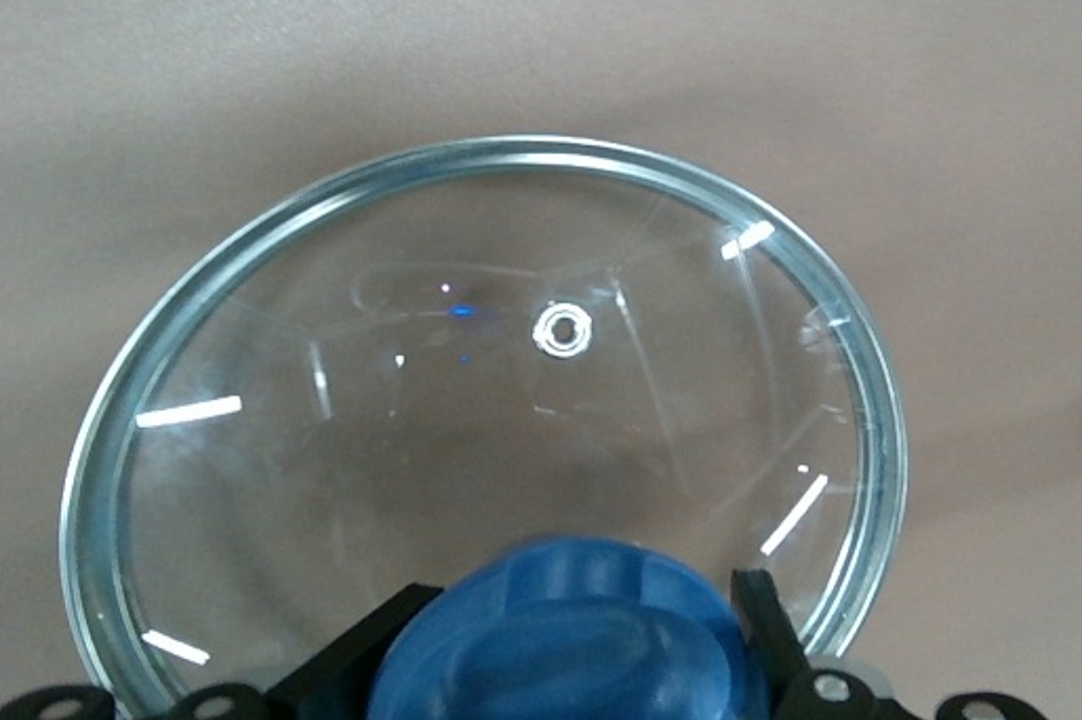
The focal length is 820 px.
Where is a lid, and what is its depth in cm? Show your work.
Location: (472, 350)
Endpoints: (76, 447), (890, 376)
Apparent span = √((890 - 76)² + (447 - 376)²) = 817 px
True span ≈ 19.0 cm
Depth = focal length × true span / apparent span = 820 × 19.0 / 817 = 19.1 cm
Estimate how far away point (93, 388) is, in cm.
19.0
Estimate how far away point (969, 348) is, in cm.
25.3
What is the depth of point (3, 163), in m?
0.172
